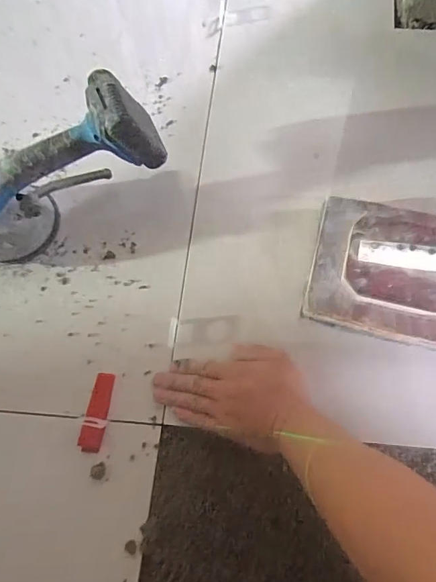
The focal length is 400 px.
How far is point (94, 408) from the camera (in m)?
0.46
